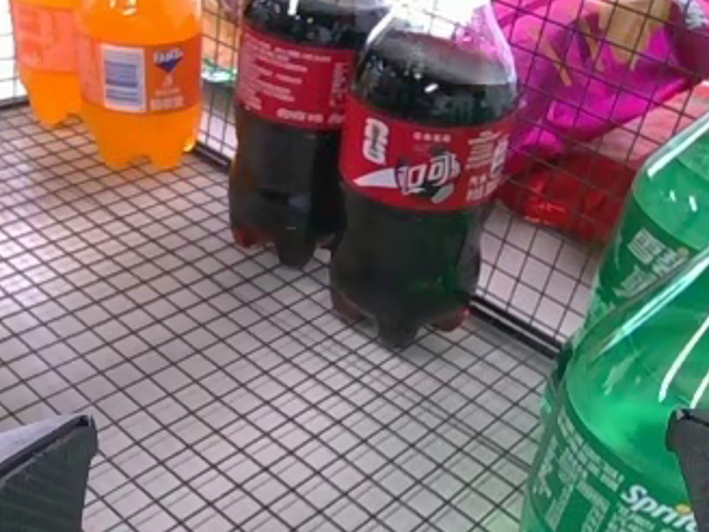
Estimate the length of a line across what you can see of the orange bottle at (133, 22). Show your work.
Physical size ≈ 5.8 cm
Endpoints: (79, 23), (200, 21)
Size in the image = √((200 − 79)² + (23 − 21)²) = 121 px
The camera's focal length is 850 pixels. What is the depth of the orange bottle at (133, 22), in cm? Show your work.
Distance from the camera = focal length × physical size ÷ size in the image = 850 × 5.8 ÷ 121 = 40.7 cm
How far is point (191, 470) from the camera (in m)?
0.30
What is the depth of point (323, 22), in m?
0.32
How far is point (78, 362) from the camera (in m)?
0.34
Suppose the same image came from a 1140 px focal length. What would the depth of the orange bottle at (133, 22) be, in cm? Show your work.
Distance from the camera = focal length × physical size ÷ size in the image = 1140 × 5.8 ÷ 121 = 54.6 cm
